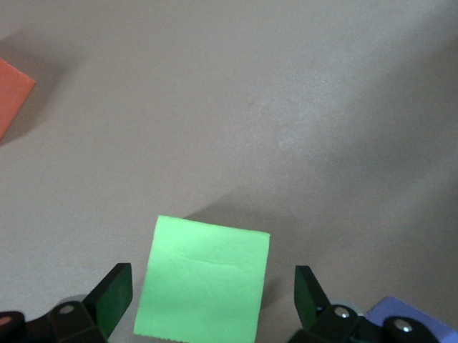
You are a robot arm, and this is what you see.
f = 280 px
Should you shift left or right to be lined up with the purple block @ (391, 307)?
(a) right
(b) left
(a)
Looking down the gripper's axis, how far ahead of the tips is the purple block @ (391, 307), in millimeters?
15 millimeters.
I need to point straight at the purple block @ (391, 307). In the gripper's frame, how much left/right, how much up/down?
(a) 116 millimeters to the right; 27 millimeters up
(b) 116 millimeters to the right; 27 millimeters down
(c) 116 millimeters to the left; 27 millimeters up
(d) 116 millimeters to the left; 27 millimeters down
(b)
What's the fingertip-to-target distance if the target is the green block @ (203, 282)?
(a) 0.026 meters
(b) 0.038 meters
(a)
